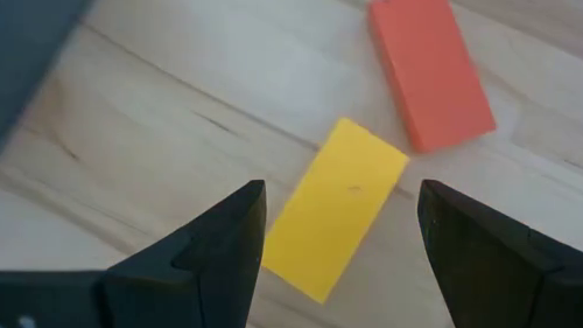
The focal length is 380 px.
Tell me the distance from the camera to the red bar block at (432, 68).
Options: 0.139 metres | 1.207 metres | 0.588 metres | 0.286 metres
0.139 metres
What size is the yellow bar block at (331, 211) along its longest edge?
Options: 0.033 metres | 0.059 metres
0.059 metres
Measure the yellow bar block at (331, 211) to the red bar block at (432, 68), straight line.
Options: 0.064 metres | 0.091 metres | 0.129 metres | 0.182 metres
0.064 metres
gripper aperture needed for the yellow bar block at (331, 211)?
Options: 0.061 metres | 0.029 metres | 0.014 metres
0.029 metres
